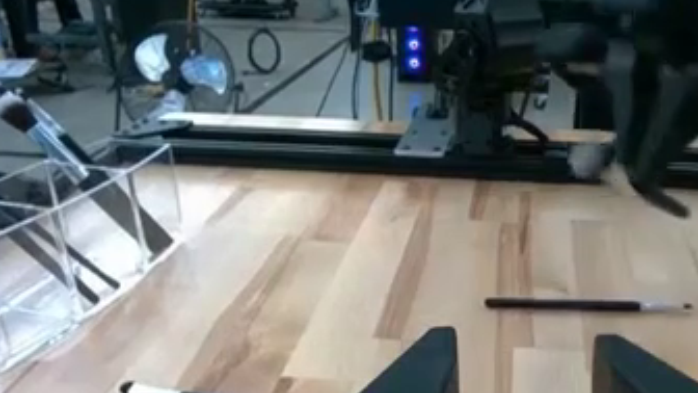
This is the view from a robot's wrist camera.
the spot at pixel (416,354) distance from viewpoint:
9.4 cm
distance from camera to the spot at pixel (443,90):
65.4 cm
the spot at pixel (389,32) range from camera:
101.0 cm
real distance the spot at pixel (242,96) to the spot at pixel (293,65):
52.8 cm
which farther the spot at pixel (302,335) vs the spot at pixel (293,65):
the spot at pixel (293,65)
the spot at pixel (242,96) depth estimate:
339.3 cm
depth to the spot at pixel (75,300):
46.9 cm
